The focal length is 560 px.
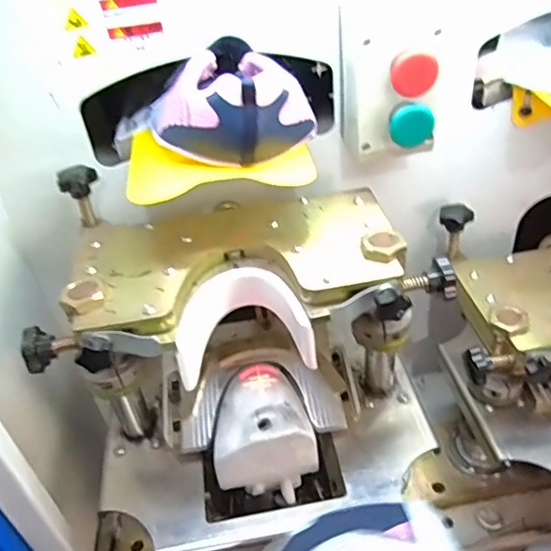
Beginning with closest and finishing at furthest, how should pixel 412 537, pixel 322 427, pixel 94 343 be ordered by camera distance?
pixel 412 537 < pixel 94 343 < pixel 322 427

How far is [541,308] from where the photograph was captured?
571 millimetres

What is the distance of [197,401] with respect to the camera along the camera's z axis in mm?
542

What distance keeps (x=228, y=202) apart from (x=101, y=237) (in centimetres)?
13.0

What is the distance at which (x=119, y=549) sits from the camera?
65.4cm

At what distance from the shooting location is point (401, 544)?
1.095 feet

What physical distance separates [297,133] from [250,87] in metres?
0.072

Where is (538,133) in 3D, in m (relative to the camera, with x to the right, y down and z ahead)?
(0.282, -0.153, 0.596)

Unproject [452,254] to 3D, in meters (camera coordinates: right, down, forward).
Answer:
(0.203, -0.024, 0.637)

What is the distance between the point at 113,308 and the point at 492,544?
0.501m

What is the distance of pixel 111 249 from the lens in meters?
0.507

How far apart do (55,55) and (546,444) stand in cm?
58.4

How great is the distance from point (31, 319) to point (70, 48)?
0.272 m

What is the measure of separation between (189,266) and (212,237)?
0.043 meters

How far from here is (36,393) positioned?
0.561 meters

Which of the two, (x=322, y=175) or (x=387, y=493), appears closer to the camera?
(x=387, y=493)

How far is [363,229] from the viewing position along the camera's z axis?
1.627ft

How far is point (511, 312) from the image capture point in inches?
21.50

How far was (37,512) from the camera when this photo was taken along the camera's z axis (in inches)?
18.08

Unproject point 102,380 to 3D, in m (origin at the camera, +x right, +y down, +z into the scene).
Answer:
(-0.149, 0.090, 0.476)

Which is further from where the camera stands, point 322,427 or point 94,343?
point 322,427

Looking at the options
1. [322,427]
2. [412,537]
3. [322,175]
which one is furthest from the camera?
[322,175]

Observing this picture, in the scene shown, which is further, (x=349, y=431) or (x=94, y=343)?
(x=349, y=431)
